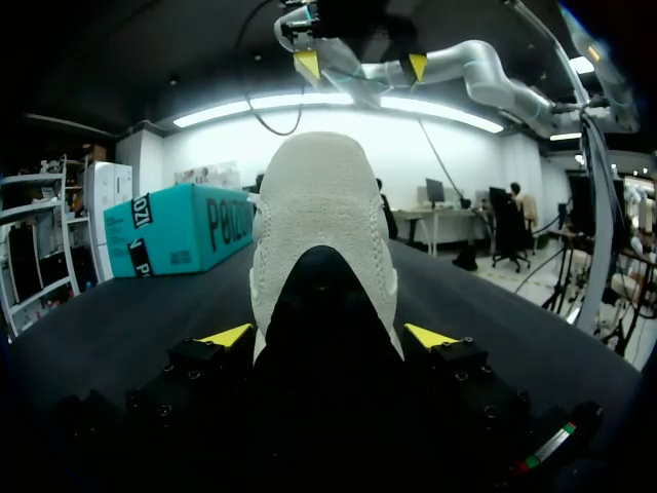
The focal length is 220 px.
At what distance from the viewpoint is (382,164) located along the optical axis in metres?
3.230

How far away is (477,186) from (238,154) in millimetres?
4439

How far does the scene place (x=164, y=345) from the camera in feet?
0.414

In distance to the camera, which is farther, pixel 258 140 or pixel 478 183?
pixel 478 183

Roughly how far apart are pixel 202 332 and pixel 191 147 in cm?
396.8

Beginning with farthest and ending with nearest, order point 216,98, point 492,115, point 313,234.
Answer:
point 492,115, point 216,98, point 313,234

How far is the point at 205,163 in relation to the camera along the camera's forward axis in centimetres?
293.9

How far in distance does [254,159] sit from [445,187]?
3275 millimetres

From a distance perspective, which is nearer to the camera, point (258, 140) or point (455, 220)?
point (258, 140)

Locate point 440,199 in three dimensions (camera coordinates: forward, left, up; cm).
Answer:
(307.6, -178.4, 83.5)

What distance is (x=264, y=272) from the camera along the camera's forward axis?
0.076 m

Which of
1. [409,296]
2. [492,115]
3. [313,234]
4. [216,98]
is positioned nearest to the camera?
[313,234]

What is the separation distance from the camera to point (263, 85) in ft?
7.642

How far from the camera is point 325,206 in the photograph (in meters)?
0.072

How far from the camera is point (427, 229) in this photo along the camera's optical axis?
3356mm

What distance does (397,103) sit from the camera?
8.928 feet

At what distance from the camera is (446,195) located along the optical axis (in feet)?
11.004

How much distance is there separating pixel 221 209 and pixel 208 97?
3.256m

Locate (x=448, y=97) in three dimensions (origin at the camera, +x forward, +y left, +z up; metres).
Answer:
(2.490, -1.957, 2.553)

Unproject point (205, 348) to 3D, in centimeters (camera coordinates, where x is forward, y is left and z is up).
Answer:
(6.8, 4.7, -3.7)

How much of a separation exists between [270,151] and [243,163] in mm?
463

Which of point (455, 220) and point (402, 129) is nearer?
point (402, 129)

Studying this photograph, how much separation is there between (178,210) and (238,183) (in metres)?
2.850
